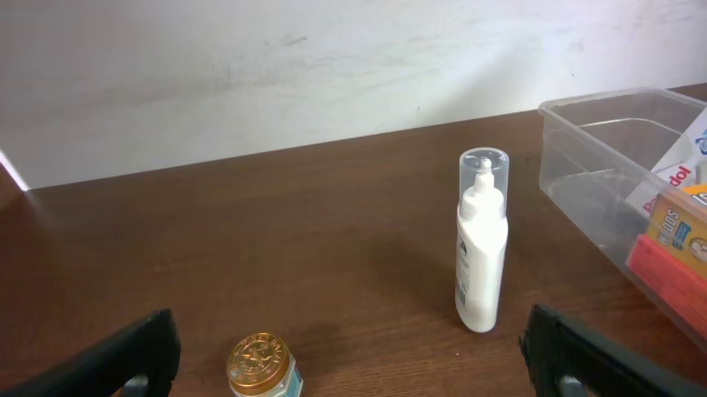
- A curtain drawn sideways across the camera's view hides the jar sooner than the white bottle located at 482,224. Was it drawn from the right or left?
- left
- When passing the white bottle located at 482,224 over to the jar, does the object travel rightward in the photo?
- no
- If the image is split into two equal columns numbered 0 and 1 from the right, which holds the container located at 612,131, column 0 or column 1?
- column 0
